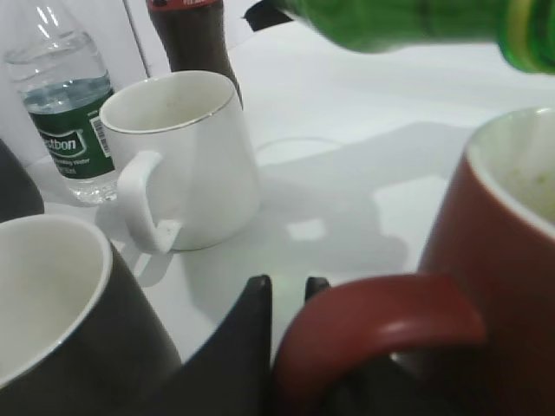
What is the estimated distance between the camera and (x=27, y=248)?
0.179 meters

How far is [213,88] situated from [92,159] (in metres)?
0.102

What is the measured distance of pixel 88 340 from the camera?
134 millimetres

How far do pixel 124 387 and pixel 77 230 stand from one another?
6.2cm

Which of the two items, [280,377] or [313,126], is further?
[313,126]

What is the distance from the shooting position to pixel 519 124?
0.093m

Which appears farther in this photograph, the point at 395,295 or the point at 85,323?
the point at 85,323

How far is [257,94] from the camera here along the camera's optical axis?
1.491 feet

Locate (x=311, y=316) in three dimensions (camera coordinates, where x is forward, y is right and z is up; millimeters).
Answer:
(73, 6, -21)

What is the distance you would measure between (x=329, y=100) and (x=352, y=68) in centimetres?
7.6

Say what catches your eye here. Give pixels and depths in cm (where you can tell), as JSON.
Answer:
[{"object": "small clear water bottle", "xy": [64, 104]}, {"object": "white mug", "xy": [182, 155], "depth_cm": 23.5}]

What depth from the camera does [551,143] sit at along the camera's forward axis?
0.097m

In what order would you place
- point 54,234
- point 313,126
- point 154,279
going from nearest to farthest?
point 54,234 < point 154,279 < point 313,126

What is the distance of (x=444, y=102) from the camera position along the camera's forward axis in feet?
1.284

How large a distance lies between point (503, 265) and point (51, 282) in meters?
0.184

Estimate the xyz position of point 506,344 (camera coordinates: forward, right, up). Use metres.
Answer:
(0.065, 0.034, -0.023)

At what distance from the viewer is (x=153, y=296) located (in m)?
0.250

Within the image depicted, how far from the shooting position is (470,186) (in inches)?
2.85
